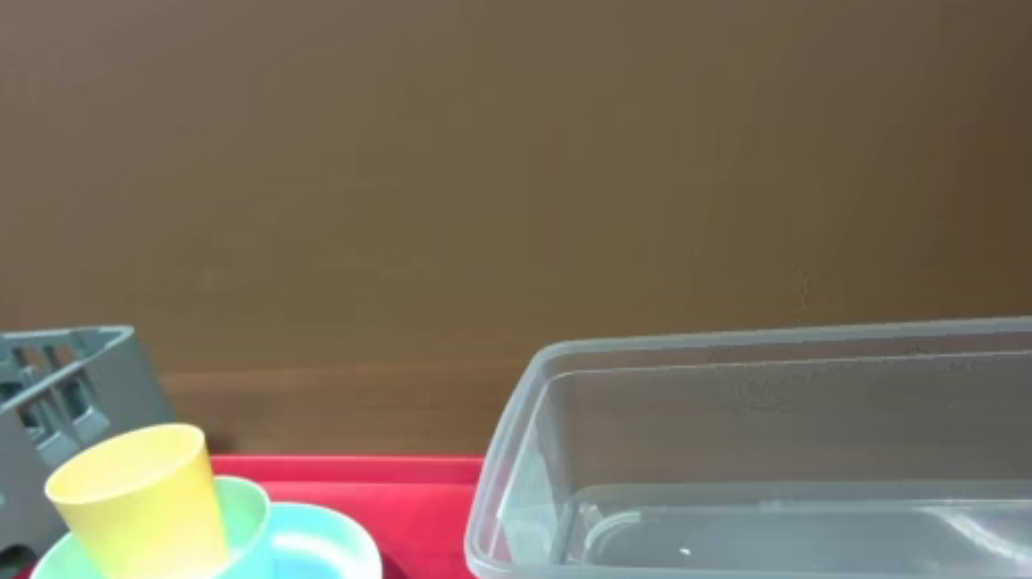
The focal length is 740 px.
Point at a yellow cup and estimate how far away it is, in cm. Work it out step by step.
Location: (130, 491)
Endpoints: (85, 546), (211, 483)
Size in pixels = √((211 - 85)² + (546 - 483)²) = 141 px
True size ≈ 6.3 cm
Depth = focal length · true size / size in pixels = 740 · 6.3 / 141 = 33.1 cm
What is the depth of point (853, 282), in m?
0.550
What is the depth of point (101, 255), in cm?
68.8
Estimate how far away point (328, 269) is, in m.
0.641
